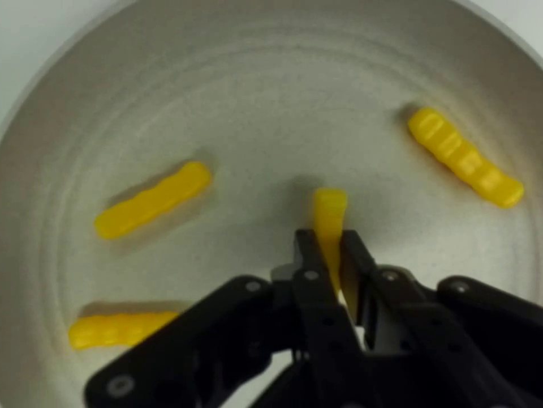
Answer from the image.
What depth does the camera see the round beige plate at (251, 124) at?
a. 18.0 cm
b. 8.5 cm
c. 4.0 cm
a
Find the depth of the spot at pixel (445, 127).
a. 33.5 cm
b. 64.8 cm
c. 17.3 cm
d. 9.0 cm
c
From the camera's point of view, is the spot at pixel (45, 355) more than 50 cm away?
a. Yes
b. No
b
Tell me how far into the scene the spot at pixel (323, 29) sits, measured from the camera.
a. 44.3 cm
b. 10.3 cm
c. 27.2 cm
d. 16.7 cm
d
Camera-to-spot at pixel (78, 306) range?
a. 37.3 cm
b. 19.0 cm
b
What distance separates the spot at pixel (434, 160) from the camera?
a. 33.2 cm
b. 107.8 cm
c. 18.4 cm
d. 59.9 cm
c
